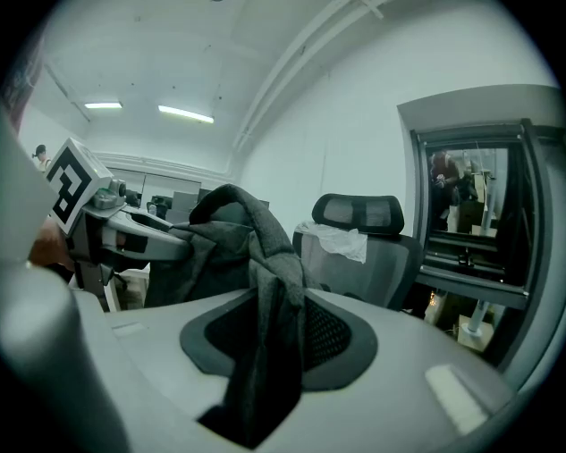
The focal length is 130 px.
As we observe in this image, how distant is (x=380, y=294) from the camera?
0.465 metres

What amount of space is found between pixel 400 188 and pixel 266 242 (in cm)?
76.7

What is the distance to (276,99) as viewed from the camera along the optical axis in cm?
195.6

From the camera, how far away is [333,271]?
57.1 centimetres

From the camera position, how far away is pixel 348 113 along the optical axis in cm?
82.9

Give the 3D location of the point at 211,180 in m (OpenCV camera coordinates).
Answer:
(-2.270, -1.441, 3.873)

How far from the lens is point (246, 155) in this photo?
383.6cm

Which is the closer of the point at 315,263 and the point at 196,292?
the point at 196,292

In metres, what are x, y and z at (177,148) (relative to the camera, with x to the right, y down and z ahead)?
(-3.017, -2.210, 2.946)

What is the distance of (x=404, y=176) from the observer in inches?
20.54

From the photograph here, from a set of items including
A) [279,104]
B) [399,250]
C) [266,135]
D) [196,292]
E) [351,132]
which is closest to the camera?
[196,292]

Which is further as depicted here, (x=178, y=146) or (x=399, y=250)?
(x=178, y=146)

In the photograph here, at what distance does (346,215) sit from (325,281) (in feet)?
1.026

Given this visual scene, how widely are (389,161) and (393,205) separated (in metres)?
0.347

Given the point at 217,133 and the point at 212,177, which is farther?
the point at 212,177

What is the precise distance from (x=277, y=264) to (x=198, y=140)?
456.9 centimetres

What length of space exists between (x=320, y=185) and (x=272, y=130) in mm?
2025

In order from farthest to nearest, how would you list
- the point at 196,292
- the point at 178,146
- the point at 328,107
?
the point at 178,146, the point at 328,107, the point at 196,292

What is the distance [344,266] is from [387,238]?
0.216 metres

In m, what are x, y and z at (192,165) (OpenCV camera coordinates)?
(-2.689, -1.800, 3.377)

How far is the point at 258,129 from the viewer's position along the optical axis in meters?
2.822

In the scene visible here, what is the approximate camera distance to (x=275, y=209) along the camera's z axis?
1674mm

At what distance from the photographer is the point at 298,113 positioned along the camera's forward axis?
1528 mm
